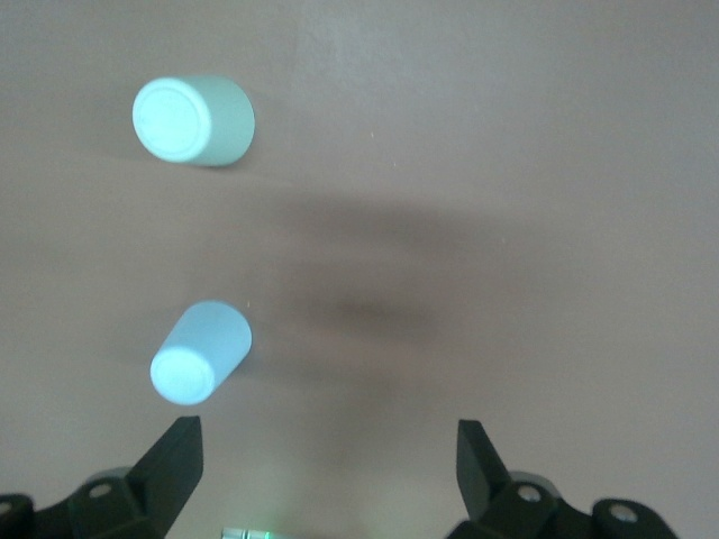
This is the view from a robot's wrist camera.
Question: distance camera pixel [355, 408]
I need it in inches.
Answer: The camera is 18.4 in from pixel [355, 408].

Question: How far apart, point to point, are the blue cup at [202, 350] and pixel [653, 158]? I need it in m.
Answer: The distance is about 0.424 m.

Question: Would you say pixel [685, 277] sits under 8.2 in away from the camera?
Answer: No.

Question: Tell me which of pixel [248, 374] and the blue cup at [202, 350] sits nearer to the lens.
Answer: The blue cup at [202, 350], I think.

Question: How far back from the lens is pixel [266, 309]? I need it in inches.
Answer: Roughly 17.1 in.

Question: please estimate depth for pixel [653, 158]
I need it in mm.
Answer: I'd estimate 374 mm.

